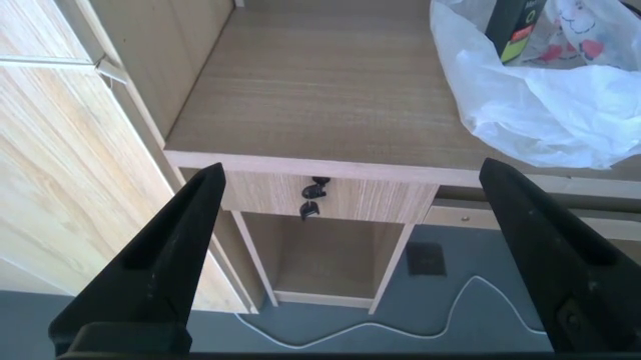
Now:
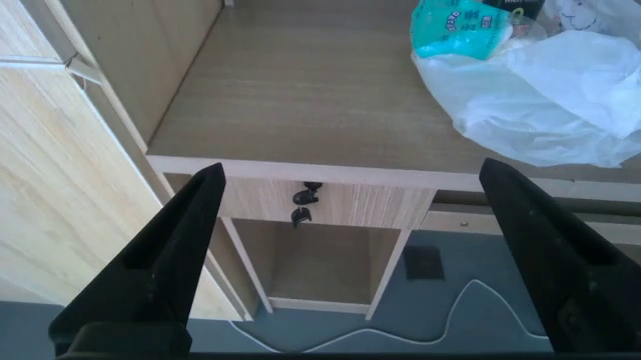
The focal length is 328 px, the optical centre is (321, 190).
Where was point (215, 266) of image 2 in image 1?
[224, 259]
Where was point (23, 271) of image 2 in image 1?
[39, 262]
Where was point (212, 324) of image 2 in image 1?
[219, 316]
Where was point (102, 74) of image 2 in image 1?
[127, 74]
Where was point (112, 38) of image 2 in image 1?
[136, 40]
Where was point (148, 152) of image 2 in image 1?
[166, 147]
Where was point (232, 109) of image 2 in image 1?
[245, 107]
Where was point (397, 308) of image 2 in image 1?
[399, 303]
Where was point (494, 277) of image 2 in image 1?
[495, 274]
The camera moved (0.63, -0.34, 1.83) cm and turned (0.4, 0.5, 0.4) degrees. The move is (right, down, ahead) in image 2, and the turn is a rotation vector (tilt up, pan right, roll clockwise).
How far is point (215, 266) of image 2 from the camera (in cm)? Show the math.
Same point in image 1: (224, 259)
Lens distortion: small
With the camera's turn undone = (224, 259) rotated by (-0.4, -0.5, -0.4) degrees = (221, 262)
Parallax in x = 221 - 215 = 6 px, too small to triangulate
Depth by eye ~ 58.5 cm
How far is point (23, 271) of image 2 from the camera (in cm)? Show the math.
Same point in image 1: (39, 262)
Lens distortion: small
With the camera's turn undone = (39, 262) rotated by (-0.4, -0.5, -0.4) degrees = (34, 267)
Parallax in x = 34 - 23 = 11 px
Pixels from centre = 34 - 321 = -287 px
Depth = (focal length * move right - pixels from centre * move ahead) / parallax = (328 * 0.63 - (-287) * 1.83) / 11 = (206.64 - (-525.21)) / 11 = 731.85 / 11 = 66.5 cm
